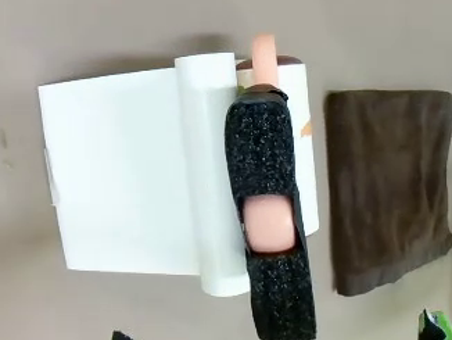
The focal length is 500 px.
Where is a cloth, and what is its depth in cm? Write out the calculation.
Pixel: (388, 139)
Edges: (388, 91), (390, 282)
Size in the image = sqrt((390 - 388)**2 + (282 - 91)**2) = 191 px
Real size ~ 16.3 cm
Distance = focal length * real size / size in the image = 500 * 16.3 / 191 = 42.7 cm
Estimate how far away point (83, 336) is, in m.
0.283
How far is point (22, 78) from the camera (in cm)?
24.2
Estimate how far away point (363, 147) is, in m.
0.385
